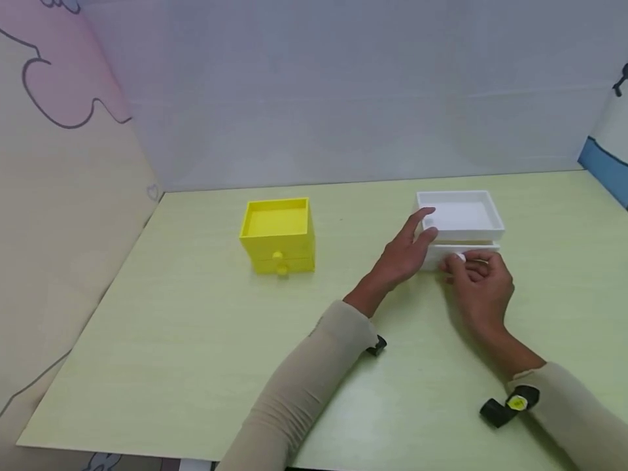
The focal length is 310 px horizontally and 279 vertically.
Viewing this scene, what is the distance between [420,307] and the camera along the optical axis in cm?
51.1

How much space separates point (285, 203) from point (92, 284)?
1.287ft

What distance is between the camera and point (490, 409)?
1.268 ft

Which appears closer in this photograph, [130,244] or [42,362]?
[42,362]

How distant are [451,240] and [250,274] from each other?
355mm

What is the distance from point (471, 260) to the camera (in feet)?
1.575

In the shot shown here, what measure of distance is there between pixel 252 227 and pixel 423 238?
0.877 ft

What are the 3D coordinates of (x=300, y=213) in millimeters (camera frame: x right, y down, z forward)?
(-23, -41, 529)

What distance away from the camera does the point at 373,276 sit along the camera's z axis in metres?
0.437

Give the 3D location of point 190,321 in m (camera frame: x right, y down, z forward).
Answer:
(-0.216, 0.166, 0.535)

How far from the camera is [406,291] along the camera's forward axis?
53.4 cm

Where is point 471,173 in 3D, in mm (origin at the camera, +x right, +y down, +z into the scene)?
(341, -147, 690)

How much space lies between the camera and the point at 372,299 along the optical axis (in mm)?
423

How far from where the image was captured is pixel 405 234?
47.4cm

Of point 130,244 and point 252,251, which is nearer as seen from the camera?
point 252,251

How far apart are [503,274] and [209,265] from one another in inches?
19.73

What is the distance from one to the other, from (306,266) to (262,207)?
0.143 metres

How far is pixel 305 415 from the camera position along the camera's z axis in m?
0.366

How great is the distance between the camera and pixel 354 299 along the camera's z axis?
424 mm

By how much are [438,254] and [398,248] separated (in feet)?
0.359
